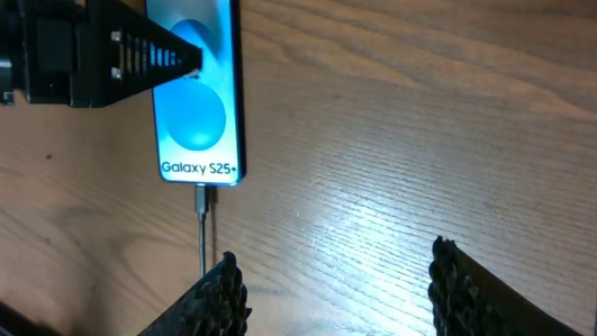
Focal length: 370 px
Q1. Give me the side offset to the phone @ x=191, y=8, measured from the fingertips.
A1. left by 10.3 cm

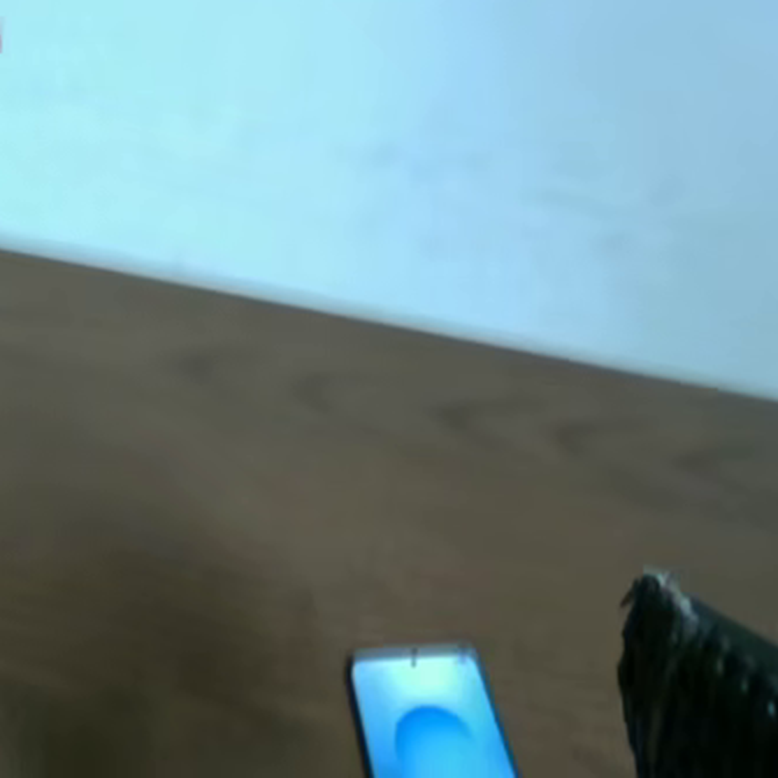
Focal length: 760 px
Q2. Give me the side offset to the phone, measured from the fingertips.
A2. right by 7.2 cm

